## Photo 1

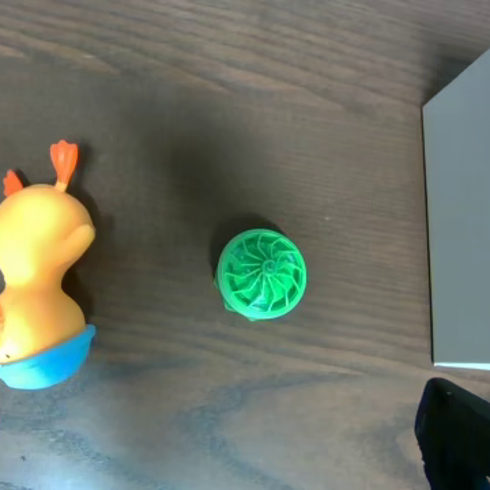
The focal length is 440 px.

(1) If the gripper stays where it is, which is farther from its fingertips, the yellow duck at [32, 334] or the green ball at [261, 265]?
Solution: green ball
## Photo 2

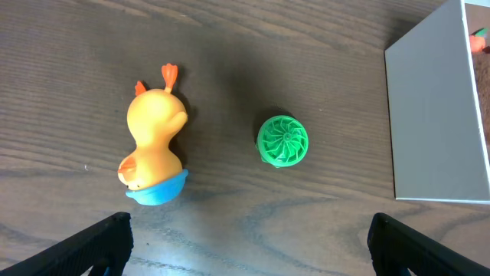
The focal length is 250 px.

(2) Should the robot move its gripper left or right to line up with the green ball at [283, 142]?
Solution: right
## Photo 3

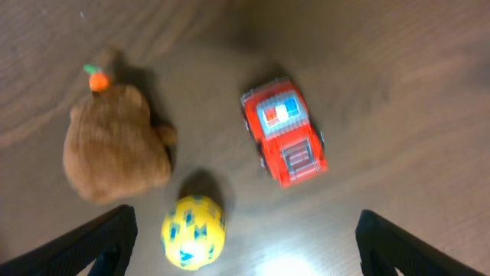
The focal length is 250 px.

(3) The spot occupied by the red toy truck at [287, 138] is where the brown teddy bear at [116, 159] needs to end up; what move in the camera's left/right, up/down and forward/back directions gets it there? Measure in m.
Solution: 0.147 to the right, 0.018 up, 0.002 forward
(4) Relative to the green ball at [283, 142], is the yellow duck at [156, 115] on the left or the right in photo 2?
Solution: left
